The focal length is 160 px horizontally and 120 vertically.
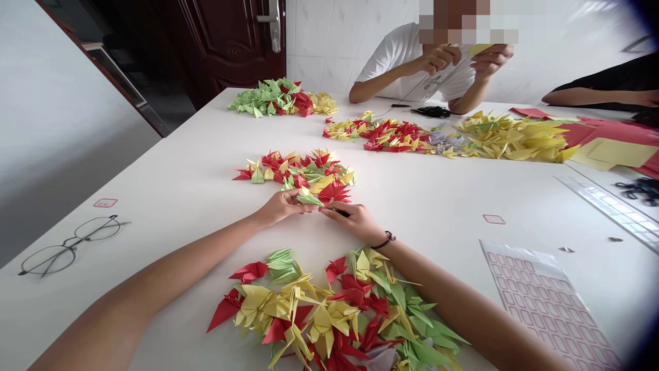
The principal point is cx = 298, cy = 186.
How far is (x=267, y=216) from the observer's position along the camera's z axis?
0.272 m

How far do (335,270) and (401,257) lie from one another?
0.102 metres

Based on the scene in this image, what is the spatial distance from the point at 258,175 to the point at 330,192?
0.175 m

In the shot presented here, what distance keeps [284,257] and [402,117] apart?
0.808m

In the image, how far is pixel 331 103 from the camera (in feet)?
2.245

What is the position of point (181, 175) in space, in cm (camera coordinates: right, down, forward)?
(-28.9, -3.7, 40.1)

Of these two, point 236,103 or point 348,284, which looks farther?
point 236,103

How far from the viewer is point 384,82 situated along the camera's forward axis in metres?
0.607

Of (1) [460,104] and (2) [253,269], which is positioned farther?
(1) [460,104]

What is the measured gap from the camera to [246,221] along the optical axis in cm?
27.2

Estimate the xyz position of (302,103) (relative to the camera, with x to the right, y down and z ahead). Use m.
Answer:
(0.017, -0.425, 0.628)

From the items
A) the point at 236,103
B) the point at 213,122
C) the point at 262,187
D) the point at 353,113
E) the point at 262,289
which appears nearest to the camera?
the point at 262,289

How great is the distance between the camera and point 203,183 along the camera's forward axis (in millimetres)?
390

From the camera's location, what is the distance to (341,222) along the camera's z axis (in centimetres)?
27.4

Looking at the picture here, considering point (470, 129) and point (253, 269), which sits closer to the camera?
point (253, 269)

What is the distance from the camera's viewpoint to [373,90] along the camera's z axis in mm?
657

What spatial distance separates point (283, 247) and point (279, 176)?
19.7 centimetres

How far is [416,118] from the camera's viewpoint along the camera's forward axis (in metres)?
0.682

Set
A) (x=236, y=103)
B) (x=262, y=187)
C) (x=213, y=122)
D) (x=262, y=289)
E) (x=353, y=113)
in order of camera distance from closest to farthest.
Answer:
(x=262, y=289) → (x=262, y=187) → (x=213, y=122) → (x=236, y=103) → (x=353, y=113)

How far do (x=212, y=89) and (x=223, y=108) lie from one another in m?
1.299

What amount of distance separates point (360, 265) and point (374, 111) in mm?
811

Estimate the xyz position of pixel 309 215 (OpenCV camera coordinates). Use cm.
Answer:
(2.3, 7.9, 33.2)

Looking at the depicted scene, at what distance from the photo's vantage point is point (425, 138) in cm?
53.9
